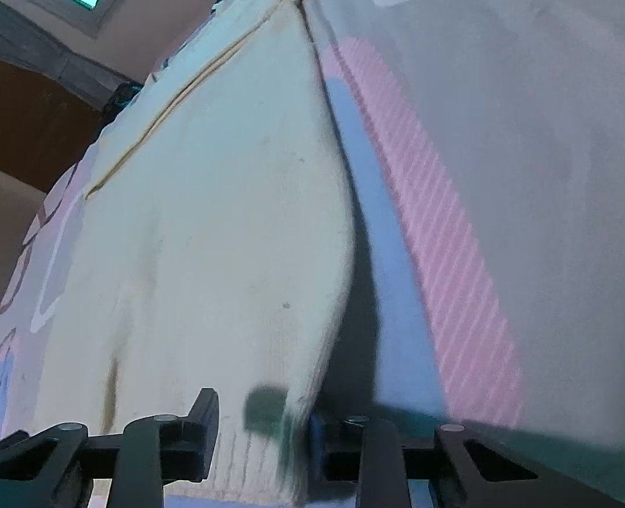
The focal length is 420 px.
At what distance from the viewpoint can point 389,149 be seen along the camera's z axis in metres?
0.190

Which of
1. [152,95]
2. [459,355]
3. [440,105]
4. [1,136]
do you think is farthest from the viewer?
[1,136]

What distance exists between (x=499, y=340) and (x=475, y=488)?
6.7 centimetres

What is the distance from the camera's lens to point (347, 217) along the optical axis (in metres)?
0.186

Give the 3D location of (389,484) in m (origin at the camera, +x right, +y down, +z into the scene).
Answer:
(0.015, 0.040, 0.067)

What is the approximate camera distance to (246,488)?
14.6 centimetres

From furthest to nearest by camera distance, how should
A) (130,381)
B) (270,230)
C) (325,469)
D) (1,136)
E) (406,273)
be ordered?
(1,136), (130,381), (270,230), (406,273), (325,469)

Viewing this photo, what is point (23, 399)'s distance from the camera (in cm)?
41.1

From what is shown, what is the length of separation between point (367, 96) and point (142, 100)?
475 millimetres

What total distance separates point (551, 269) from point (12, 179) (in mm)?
3062

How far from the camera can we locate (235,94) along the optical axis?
1.094 ft

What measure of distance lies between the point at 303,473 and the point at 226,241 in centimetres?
14.6

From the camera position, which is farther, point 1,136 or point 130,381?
point 1,136

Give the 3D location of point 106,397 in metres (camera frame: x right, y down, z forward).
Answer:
(-0.138, 0.096, 0.256)

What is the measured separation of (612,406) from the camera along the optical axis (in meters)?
0.090

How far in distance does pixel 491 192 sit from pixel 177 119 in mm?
350

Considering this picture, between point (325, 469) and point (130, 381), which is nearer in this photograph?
point (325, 469)

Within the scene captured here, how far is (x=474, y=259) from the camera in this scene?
139mm

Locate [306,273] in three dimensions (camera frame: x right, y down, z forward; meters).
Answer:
(-0.003, 0.008, 0.186)

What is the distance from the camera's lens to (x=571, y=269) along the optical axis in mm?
114

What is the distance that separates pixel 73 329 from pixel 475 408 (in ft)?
1.215

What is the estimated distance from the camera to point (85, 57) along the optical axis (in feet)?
6.098
